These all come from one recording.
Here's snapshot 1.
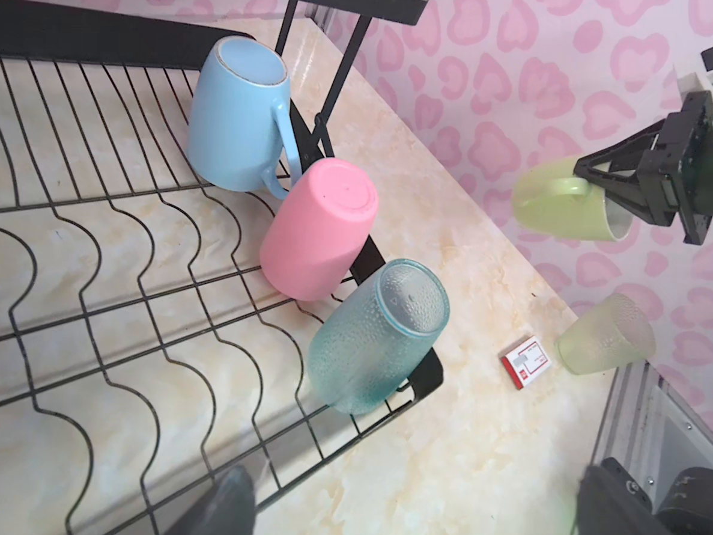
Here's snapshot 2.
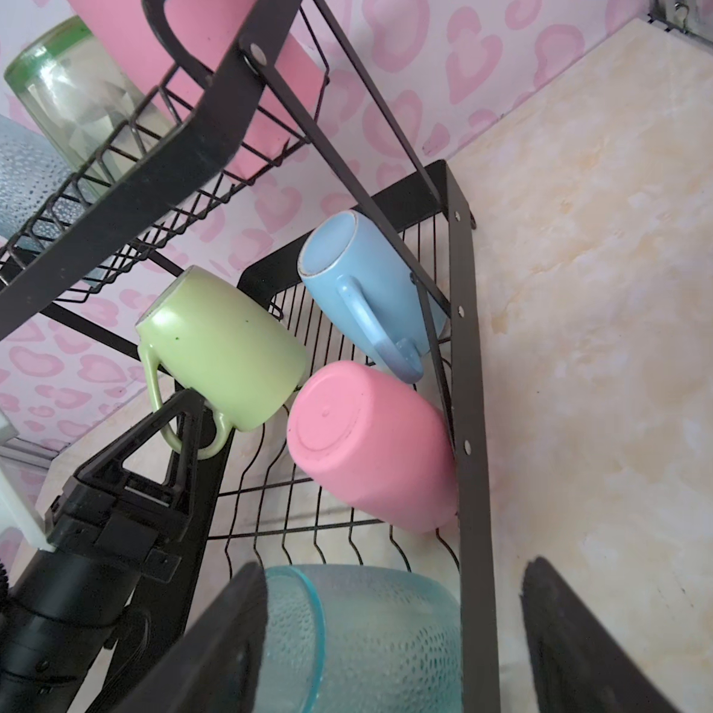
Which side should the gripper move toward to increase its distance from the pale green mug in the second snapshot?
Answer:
right
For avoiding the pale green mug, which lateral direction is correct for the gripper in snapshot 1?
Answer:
left
